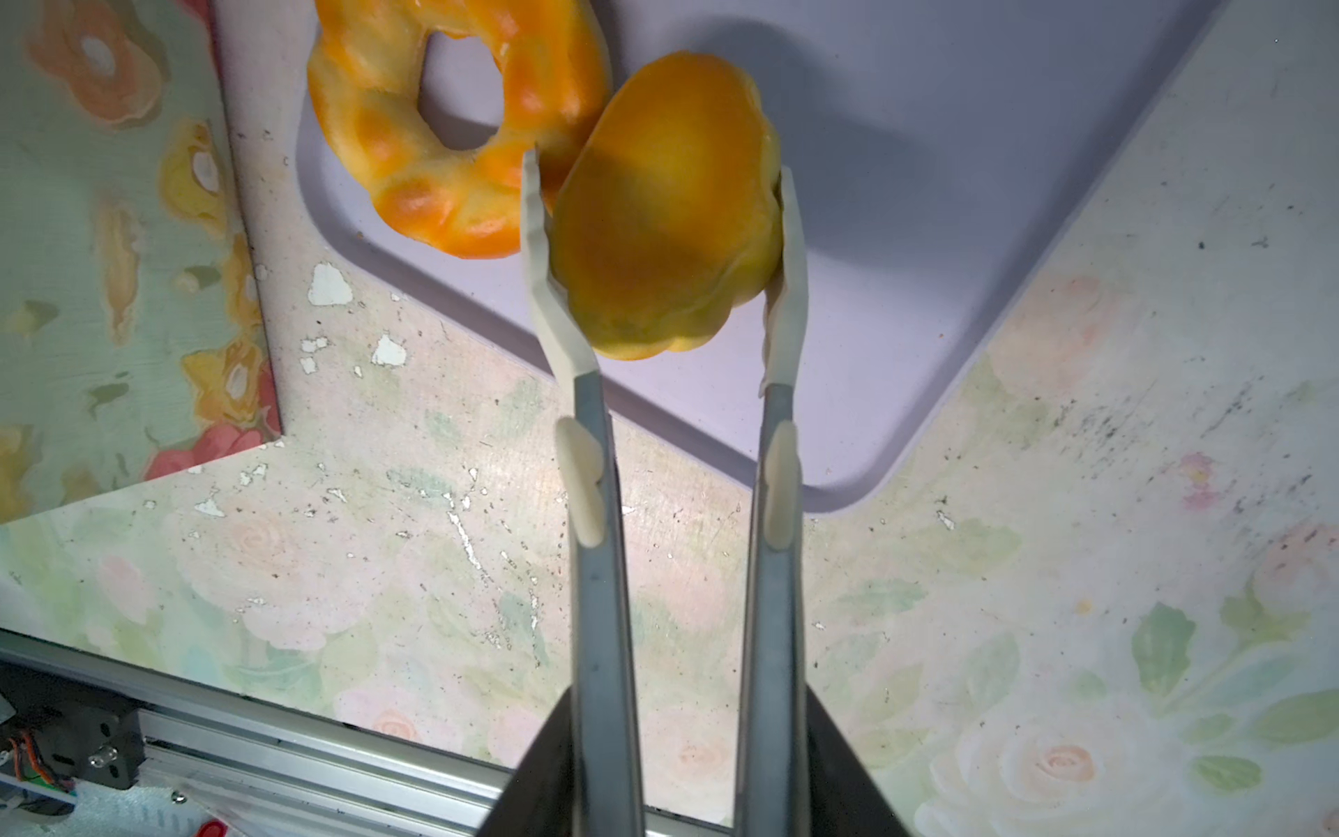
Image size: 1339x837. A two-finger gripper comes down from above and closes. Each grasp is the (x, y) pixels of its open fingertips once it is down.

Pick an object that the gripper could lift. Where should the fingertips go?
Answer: [[932, 341], [983, 387]]

